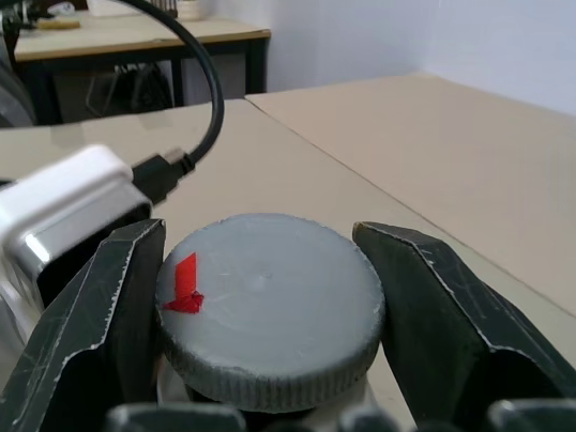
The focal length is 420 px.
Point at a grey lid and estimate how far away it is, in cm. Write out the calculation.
Pixel: (266, 304)
Opposite edges: (157, 313), (383, 313)
Span in the image = 383 - 157 = 226 px
True span ≈ 4.3 cm
Distance from the camera = focal length * true span / span in the image = 420 * 4.3 / 226 = 8.0 cm
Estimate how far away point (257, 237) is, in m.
0.10
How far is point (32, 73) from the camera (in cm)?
111.1
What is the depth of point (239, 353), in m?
0.07
